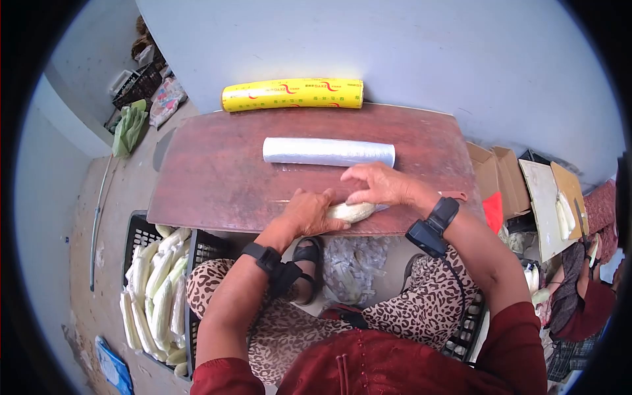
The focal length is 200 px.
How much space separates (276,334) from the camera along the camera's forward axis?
310mm

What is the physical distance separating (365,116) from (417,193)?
1.105 feet

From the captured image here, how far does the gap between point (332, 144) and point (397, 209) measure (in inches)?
8.12

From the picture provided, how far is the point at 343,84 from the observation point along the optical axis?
0.471 metres

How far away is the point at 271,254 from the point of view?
0.931 feet

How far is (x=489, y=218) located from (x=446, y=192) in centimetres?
20.8

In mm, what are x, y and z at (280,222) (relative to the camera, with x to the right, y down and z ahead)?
(-69, 31, 322)

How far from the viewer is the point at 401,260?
667mm

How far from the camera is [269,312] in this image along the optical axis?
12.46 inches

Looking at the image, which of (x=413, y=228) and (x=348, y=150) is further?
(x=348, y=150)

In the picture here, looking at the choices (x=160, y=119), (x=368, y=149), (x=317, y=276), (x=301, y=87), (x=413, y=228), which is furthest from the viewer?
(x=160, y=119)

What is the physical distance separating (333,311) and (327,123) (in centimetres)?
52.2

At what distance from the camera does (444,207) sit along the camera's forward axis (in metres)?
0.264

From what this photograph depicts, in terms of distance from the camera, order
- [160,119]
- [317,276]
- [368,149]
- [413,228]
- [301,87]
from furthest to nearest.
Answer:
[160,119] → [317,276] → [301,87] → [368,149] → [413,228]

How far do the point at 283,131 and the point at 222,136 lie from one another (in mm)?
192

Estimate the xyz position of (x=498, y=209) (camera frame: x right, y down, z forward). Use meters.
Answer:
(0.549, 0.018, 0.458)

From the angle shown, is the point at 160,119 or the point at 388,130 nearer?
the point at 388,130

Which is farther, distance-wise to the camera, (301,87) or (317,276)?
(317,276)

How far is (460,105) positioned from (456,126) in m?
0.082

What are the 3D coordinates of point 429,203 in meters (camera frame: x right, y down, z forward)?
(0.166, -0.001, 0.287)

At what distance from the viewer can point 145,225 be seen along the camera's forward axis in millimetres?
504

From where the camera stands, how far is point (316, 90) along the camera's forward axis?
47.8cm

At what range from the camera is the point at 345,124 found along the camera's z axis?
1.738 feet
